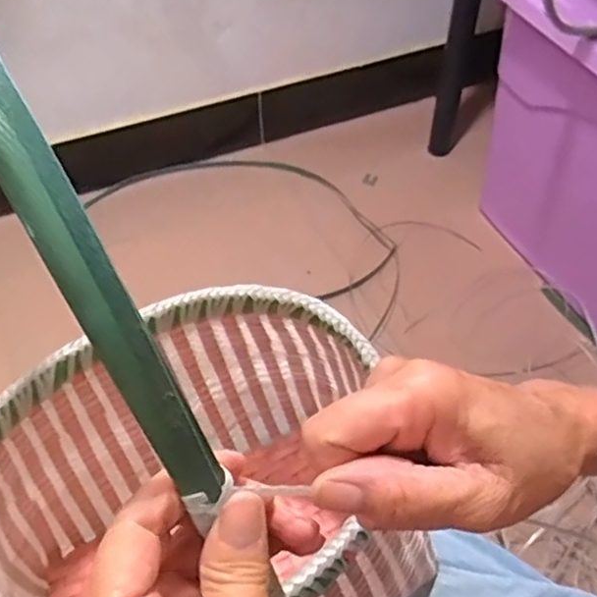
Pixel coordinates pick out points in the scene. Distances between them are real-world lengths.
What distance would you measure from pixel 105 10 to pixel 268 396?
0.795 metres

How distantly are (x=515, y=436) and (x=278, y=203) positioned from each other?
42.40 inches

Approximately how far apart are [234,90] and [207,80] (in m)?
0.065

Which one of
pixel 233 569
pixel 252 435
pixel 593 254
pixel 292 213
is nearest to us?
pixel 233 569

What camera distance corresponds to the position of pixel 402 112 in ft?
4.748

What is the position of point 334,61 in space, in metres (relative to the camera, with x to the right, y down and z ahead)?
(0.076, -0.474, 1.375)

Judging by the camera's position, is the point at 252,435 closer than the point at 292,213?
Yes

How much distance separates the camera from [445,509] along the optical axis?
0.221m

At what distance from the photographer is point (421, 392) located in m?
0.227

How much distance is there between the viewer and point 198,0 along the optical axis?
112.9 cm

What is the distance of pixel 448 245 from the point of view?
4.031 feet

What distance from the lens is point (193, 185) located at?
4.177ft

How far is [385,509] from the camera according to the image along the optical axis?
8.67 inches

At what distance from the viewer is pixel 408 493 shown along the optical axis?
0.220 meters

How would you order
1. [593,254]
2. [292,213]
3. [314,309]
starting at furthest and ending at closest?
[292,213], [593,254], [314,309]

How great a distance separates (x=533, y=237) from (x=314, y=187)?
16.62 inches

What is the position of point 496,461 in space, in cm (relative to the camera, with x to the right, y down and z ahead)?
(7.1, 5.9, 22.7)

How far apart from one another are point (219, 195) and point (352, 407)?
1.081m

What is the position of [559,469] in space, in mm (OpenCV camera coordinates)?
(99, 65, 237)

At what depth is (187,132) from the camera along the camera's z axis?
4.978ft

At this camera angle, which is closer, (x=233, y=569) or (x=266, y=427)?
(x=233, y=569)

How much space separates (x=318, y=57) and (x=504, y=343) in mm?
686

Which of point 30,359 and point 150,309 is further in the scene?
point 30,359
